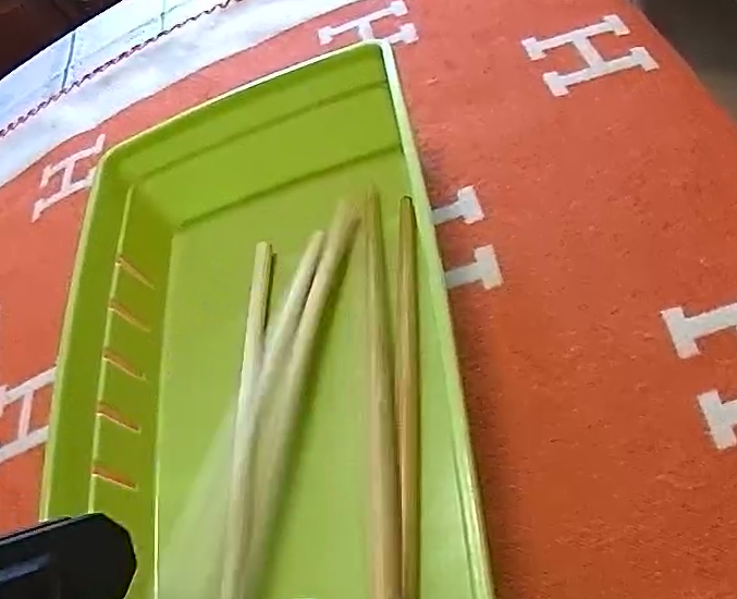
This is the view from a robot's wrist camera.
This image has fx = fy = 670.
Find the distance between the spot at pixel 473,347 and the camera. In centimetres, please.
19.9 cm
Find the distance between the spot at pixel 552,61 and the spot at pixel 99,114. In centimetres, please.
25.8 cm
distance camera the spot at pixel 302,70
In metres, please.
0.231 m
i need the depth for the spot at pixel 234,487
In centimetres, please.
19.1 cm
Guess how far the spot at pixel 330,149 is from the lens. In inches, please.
10.0 in
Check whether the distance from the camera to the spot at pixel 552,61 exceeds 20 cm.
yes
